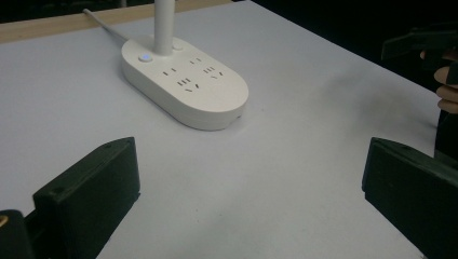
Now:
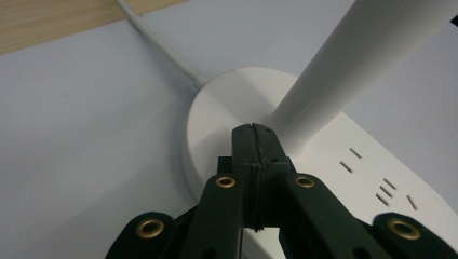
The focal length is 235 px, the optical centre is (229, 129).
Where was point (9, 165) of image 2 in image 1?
[47, 68]
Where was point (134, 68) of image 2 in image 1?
[103, 43]
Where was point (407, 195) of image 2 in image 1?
[219, 72]
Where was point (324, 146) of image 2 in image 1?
[183, 56]
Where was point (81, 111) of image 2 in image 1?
[77, 55]
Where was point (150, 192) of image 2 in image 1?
[107, 79]
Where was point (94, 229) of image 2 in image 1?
[82, 86]
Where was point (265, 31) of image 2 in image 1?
[177, 32]
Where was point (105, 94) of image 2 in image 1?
[88, 51]
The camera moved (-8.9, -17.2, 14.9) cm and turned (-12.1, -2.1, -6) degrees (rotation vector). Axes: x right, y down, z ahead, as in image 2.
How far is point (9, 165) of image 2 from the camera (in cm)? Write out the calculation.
Same point in image 1: (47, 68)
Lens distortion: small
With the camera's turn undone = (47, 68) rotated by (12.1, 2.1, 6) degrees = (55, -6)
Disparity in y = -6 - 165 = -171 px
Pixels from centre = -6 - 129 = -135 px
Depth = (focal length × move down - pixels from centre × move ahead) / disparity = (235 × (-17.2) - (-135) × 14.9) / (-171) = (-4042 - (-2011.5)) / (-171) = -2030.5 / (-171) = 11.9 cm
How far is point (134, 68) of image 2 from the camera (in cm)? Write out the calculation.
Same point in image 1: (103, 43)
Lens distortion: small
With the camera's turn undone = (103, 43) rotated by (12.1, 2.1, 6) degrees = (113, -31)
Disparity in y = -31 - 68 = -99 px
Pixels from centre = -31 - 129 = -160 px
Depth = (focal length × move down - pixels from centre × move ahead) / disparity = (235 × (-17.2) - (-160) × 14.9) / (-99) = (-4042 - (-2384)) / (-99) = -1658 / (-99) = 16.7 cm
